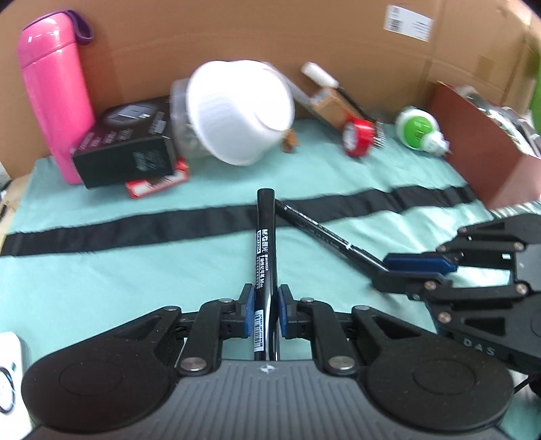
Does pixel (456, 199) or pixel (239, 94) sit farther from the camera? Reply in plain English.
The more distant is pixel (456, 199).
Between pixel (467, 331) and the thick marker located at (264, 257), which is at greater depth? Reply in plain English.
Looks like the thick marker located at (264, 257).
Determine whether the white bowl located at (238, 110) is positioned at a distance of less than 0.37 m from the camera.
Yes
Which is further into the scene, pixel (94, 263) or pixel (472, 242)? Reply in plain English.
Pixel (94, 263) is farther.
